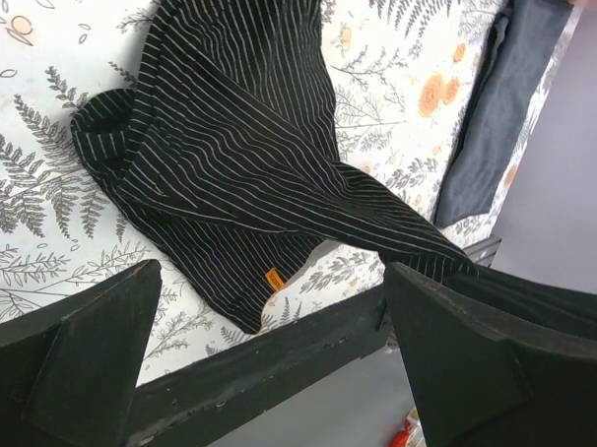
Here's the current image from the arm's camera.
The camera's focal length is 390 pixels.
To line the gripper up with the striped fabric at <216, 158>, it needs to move 3.1 cm left.
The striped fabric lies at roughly 20.8 cm from the camera.
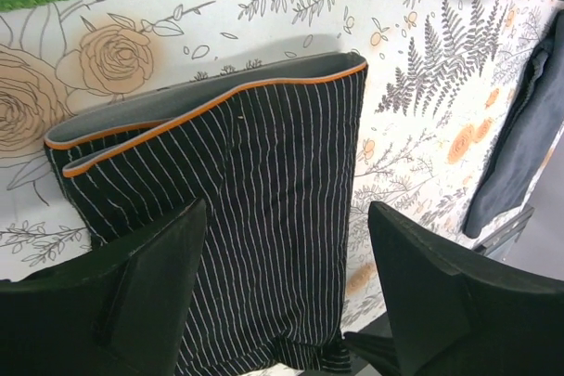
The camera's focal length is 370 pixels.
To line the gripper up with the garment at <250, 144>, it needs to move 1.7 cm left.
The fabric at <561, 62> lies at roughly 36.2 cm from the camera.
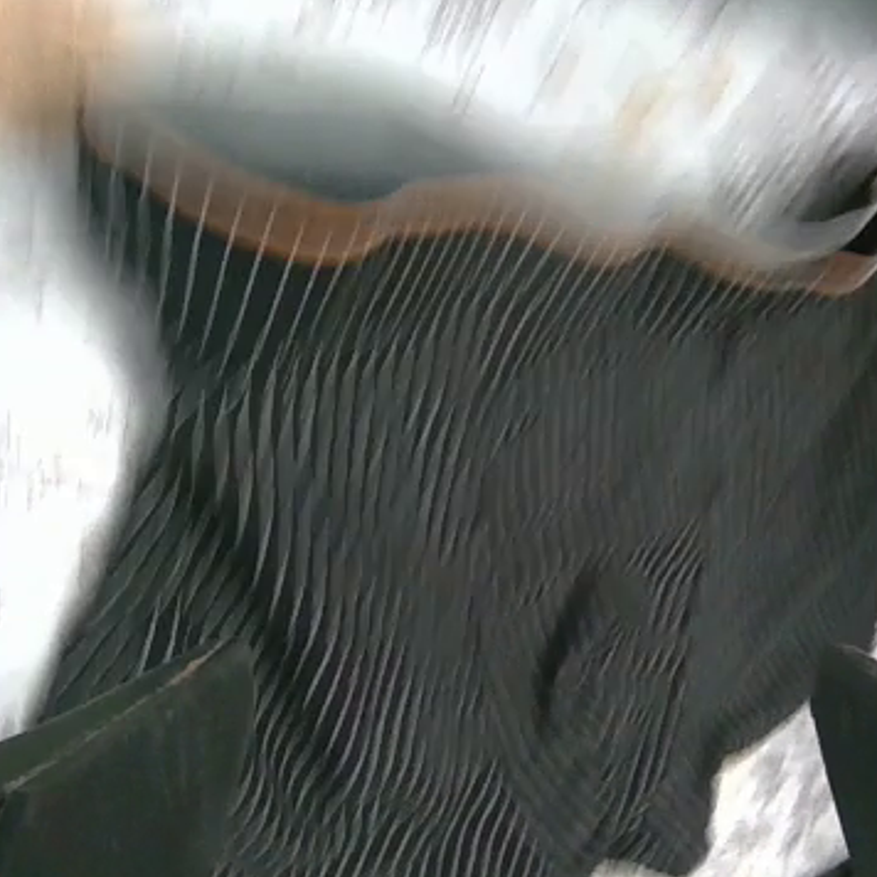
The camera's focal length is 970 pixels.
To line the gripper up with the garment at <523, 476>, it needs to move 0.4 cm left.
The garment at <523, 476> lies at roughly 25.9 cm from the camera.
